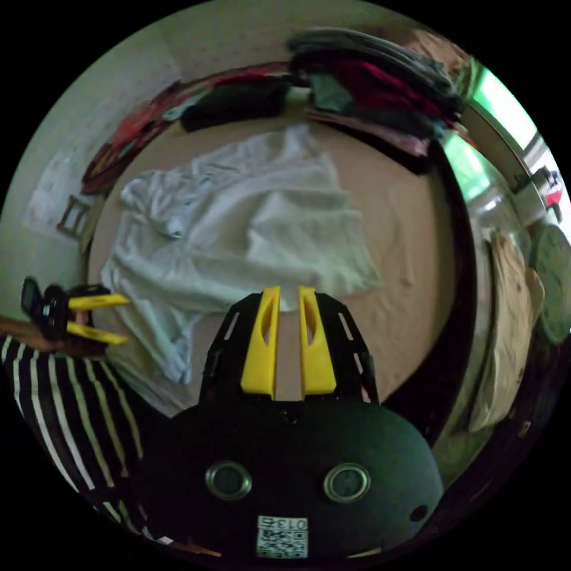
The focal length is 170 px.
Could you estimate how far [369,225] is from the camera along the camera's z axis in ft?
0.73

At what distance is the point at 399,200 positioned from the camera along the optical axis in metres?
0.23

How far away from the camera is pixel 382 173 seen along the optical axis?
0.24 meters

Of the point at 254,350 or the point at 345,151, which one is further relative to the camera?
the point at 345,151

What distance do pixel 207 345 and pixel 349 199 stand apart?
0.31 meters

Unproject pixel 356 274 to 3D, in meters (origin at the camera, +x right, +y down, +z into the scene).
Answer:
(0.095, -0.021, 0.215)

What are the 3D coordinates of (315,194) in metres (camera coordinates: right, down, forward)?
(0.046, -0.152, 0.240)

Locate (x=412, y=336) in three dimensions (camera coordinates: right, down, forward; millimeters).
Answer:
(182, 67, 195)

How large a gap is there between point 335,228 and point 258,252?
0.382ft

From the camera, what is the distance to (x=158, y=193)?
275 millimetres

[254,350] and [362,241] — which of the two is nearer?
[254,350]

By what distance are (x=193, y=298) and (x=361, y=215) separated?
287mm

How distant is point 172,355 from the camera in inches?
8.67

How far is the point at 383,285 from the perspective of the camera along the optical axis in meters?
0.21

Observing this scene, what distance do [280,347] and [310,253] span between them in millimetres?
133

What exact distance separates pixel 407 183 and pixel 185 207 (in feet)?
1.41

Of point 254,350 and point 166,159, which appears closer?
point 254,350

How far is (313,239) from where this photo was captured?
8.94 inches

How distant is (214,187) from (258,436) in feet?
1.14

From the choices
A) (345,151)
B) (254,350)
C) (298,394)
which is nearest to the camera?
(254,350)

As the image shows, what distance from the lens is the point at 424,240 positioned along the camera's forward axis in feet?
0.70

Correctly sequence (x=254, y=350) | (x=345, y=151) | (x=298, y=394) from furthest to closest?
(x=345, y=151)
(x=298, y=394)
(x=254, y=350)

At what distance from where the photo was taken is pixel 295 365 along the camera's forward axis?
8.14 inches
